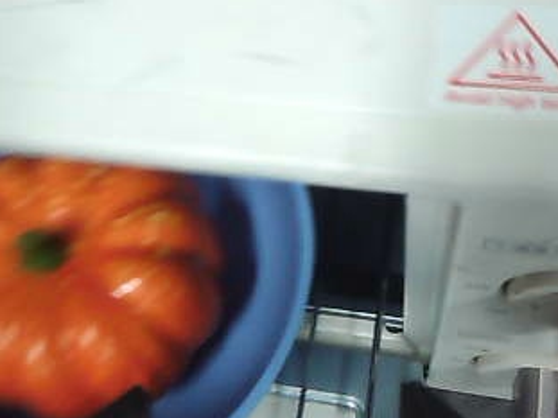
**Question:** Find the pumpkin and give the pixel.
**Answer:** x=72, y=282

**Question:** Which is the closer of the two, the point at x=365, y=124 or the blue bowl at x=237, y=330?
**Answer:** the point at x=365, y=124

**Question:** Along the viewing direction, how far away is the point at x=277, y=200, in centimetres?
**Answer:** approximately 22.0 centimeters

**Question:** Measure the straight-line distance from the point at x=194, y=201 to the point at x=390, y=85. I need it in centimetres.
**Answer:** approximately 9.6 centimeters

